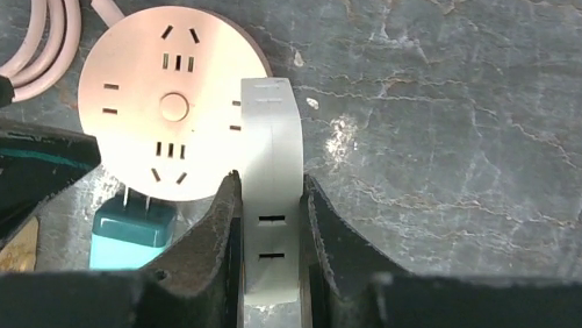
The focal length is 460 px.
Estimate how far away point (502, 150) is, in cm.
26.0
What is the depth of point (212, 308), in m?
0.063
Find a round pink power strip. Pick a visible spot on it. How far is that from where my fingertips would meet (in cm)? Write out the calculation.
Where the fingertips would meet: pixel (275, 187), depth ≈ 14.9 cm
Round pink power strip: pixel (158, 99), depth ≈ 23.0 cm
Ahead = object depth − fingertip depth = 23.0 − 14.9 = 8.1 cm
Right of the fingertips ≈ -6.0 cm
Down from the fingertips ≈ -3.3 cm
Distance = √(ahead² + right² + down²) = √(8.1² + (-6.0)² + (-3.3)²) = 10.6 cm
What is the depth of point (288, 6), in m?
0.247
